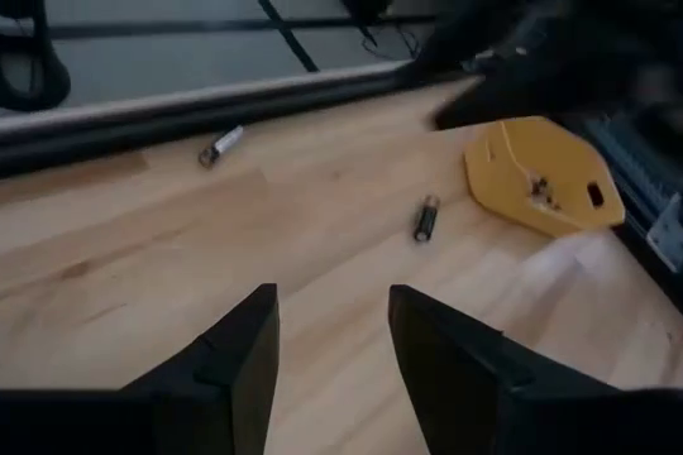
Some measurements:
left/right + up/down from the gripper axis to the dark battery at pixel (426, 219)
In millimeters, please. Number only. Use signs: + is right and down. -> [100, 54]
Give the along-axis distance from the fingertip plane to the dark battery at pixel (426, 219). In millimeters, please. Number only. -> 235
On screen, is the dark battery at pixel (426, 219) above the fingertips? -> yes
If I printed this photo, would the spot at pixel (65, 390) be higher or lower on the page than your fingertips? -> lower
